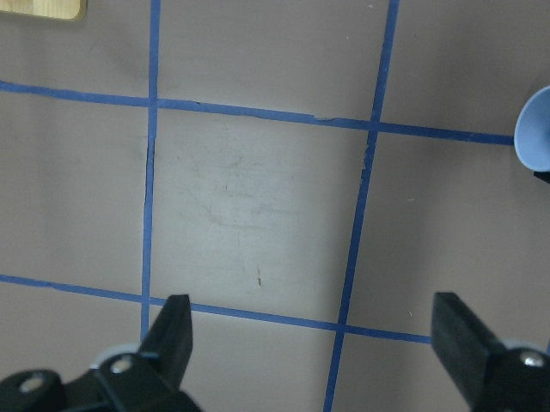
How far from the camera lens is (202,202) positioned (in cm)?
45.6

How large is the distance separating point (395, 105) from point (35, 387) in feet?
1.29

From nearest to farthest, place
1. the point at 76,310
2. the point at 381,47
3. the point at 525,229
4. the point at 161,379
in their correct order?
the point at 161,379, the point at 381,47, the point at 525,229, the point at 76,310

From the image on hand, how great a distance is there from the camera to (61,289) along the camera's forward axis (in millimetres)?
499

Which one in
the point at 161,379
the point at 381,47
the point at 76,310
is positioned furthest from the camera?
the point at 76,310

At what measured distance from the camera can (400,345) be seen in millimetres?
474

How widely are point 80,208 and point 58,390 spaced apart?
0.42m

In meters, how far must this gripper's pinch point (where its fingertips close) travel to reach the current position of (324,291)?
0.32

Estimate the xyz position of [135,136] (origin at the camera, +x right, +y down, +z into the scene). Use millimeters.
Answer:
(-163, -76, 446)

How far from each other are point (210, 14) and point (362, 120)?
0.622 ft

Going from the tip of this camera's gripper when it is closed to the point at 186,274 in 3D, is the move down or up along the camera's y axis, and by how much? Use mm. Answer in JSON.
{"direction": "down", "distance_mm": 44}

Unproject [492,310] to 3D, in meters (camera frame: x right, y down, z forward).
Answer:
(0.238, 0.120, 0.454)

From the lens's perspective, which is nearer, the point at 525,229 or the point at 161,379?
the point at 161,379

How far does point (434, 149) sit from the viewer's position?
0.42m

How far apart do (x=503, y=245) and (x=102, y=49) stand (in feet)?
1.58

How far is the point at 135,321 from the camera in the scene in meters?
0.50

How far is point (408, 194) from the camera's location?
0.43 metres

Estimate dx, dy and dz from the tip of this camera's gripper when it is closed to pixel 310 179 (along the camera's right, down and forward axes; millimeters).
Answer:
(20, -66, 280)

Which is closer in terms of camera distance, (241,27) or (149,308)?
(241,27)

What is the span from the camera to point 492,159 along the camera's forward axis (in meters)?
0.42

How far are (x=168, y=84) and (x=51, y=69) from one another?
132 millimetres

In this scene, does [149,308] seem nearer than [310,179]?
No

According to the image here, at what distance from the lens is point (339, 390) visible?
1.623ft

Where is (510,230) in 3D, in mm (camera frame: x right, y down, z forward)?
(245, 28, 432)

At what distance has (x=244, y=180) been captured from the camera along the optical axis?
446 mm

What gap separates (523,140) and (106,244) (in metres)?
0.47

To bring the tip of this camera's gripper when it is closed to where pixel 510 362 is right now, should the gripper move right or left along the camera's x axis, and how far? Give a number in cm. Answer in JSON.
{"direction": "right", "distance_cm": 4.5}
